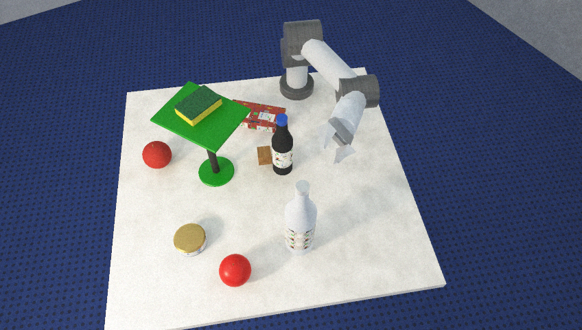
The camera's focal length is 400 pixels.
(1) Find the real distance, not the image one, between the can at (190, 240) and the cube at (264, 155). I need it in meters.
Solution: ~0.33m
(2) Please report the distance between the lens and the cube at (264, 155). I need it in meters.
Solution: Maybe 1.19m.
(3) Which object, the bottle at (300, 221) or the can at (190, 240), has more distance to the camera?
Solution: The can is further away.
